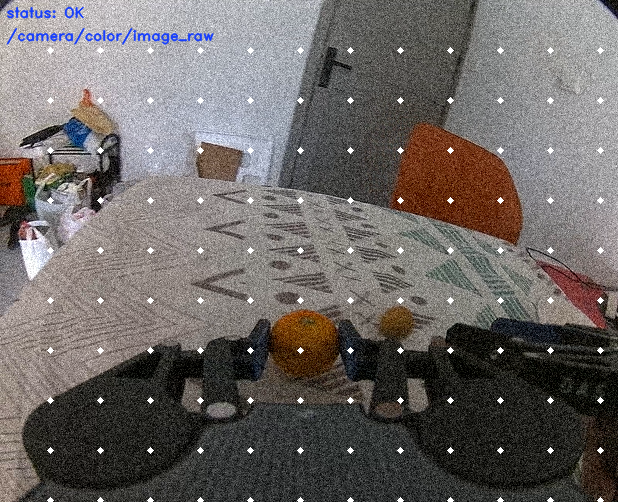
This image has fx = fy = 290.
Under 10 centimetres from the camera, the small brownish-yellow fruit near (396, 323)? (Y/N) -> N
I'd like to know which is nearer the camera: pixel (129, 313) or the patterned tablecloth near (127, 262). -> pixel (129, 313)
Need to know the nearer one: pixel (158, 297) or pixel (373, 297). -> pixel (158, 297)
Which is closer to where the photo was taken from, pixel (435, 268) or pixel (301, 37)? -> pixel (435, 268)
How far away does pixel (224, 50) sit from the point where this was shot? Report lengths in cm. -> 116.0
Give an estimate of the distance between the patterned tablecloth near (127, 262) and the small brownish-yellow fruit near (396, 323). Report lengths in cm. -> 22.4
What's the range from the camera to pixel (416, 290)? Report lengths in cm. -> 27.1
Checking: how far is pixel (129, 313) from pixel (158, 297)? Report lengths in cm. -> 2.7
